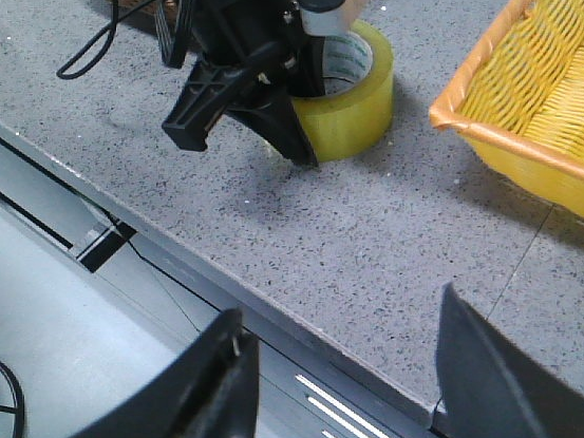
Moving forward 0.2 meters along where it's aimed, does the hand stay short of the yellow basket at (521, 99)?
yep
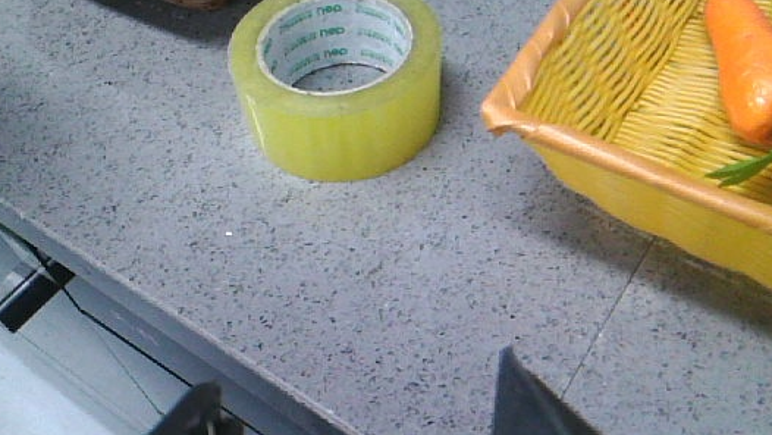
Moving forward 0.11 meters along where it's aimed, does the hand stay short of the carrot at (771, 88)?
yep
